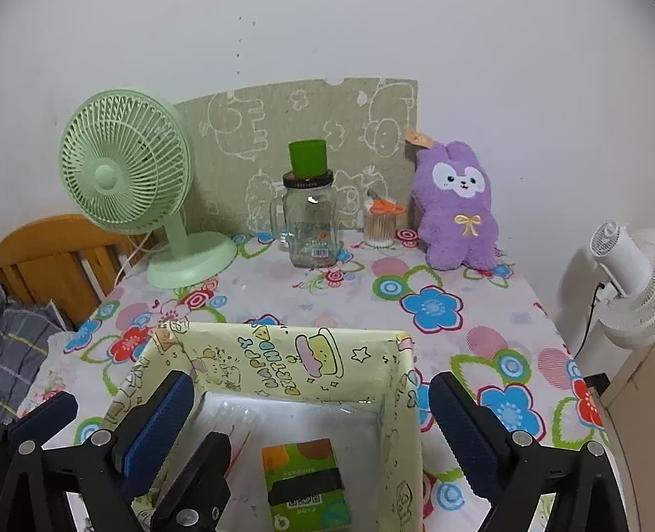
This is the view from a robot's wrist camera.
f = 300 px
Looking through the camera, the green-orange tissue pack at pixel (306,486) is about 6.3 in away.
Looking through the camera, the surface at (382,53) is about 15.8 in away.
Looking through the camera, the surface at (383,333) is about 7.8 in away.
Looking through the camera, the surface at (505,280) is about 15.9 in away.
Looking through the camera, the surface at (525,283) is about 15.6 in away.
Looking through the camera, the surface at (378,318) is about 13.9 in away.
